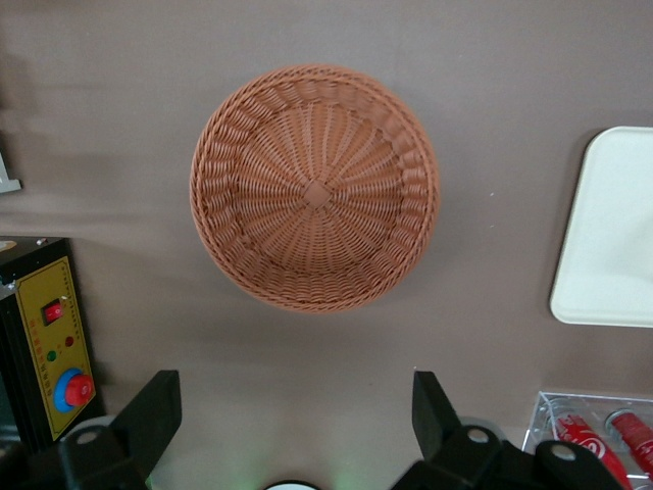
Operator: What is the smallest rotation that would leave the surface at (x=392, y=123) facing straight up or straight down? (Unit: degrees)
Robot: 60
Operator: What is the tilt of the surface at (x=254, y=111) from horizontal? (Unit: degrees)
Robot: 56
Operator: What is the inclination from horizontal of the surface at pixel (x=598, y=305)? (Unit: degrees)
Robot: 1
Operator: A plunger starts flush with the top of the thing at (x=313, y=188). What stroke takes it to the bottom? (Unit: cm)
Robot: 4.5
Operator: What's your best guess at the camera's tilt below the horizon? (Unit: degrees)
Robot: 73
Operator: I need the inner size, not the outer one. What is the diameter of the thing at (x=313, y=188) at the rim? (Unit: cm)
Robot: 27.3
